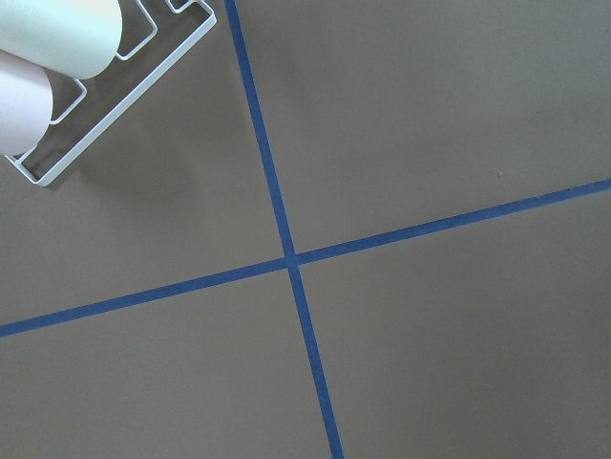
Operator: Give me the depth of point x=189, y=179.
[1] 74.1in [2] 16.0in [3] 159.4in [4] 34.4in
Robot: [2] 16.0in
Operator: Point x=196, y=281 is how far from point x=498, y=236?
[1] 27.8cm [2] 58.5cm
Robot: [1] 27.8cm
